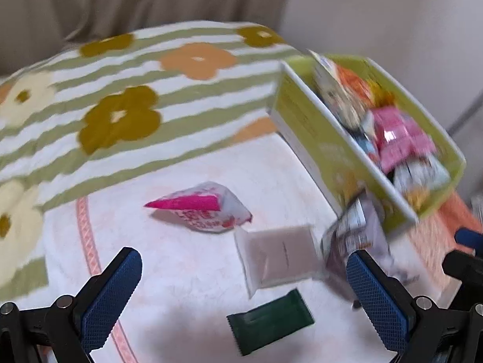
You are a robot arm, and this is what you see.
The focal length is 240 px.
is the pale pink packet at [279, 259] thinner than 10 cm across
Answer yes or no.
yes
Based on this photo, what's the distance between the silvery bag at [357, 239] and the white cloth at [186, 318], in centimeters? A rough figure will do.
21 cm
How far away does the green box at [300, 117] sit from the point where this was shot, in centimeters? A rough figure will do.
36 cm
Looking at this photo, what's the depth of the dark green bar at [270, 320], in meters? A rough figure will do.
0.26 m
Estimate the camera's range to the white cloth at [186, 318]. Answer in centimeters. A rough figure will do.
25 cm
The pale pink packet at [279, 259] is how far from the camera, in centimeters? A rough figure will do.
28 cm
